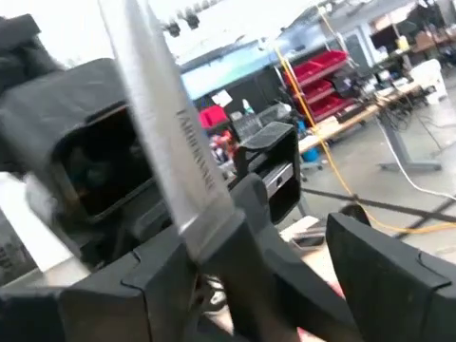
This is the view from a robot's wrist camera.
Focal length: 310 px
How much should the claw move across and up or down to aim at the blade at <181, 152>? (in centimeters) left: 2.3 cm and up: 3.4 cm
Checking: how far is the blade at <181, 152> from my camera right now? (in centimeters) approx. 7.4 cm
